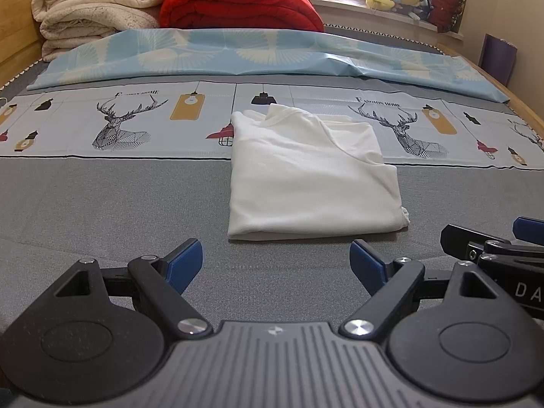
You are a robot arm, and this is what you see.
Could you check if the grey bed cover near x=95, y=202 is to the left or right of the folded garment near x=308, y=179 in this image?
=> left
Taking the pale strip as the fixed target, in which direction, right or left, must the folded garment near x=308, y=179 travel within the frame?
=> left
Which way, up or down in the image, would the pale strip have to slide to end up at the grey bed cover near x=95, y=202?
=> down
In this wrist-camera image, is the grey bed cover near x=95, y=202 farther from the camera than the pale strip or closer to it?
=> closer
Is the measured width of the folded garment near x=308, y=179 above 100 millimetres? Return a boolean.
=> True
